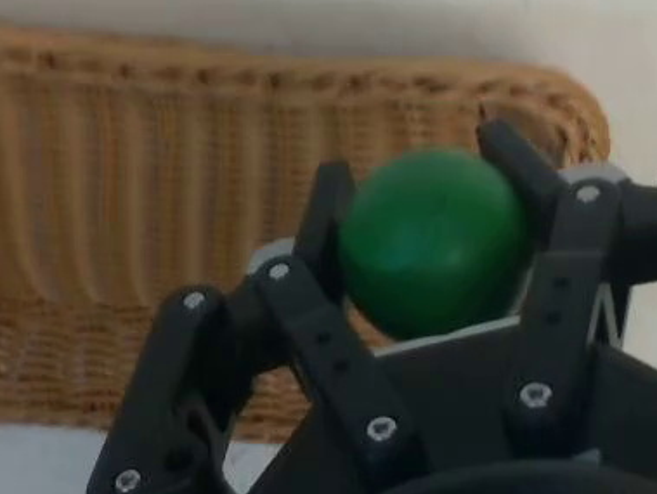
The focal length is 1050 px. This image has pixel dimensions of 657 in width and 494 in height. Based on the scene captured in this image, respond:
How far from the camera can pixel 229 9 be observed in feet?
1.323

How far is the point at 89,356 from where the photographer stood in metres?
0.480

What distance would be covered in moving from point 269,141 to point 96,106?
0.232 ft

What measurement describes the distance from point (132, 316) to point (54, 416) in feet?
0.195

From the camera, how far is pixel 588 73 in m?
0.417

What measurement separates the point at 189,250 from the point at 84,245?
4.7 centimetres

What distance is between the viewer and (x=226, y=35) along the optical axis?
41.0 cm

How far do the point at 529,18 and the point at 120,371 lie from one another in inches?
9.16

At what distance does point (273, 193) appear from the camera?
44.7 cm

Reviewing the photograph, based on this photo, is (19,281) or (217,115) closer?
(217,115)

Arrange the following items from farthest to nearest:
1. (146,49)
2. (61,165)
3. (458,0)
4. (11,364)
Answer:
(11,364) → (61,165) → (458,0) → (146,49)

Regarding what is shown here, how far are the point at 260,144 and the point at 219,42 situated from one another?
0.045 meters

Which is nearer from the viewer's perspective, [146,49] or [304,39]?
[146,49]

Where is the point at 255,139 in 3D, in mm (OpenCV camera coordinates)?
(-30, -44, 432)

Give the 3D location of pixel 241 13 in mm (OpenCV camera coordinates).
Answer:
(-33, -88, 404)

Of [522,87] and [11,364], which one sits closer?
[522,87]

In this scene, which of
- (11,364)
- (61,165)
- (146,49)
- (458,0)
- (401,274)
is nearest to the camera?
(401,274)

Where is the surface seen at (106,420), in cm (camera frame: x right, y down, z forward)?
(-9.9, 7.7, 46.3)

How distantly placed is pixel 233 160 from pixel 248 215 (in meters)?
0.028

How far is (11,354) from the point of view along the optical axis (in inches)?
18.81

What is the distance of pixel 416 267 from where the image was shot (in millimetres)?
188

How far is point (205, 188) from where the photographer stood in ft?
1.466

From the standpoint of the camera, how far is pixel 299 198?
448 mm
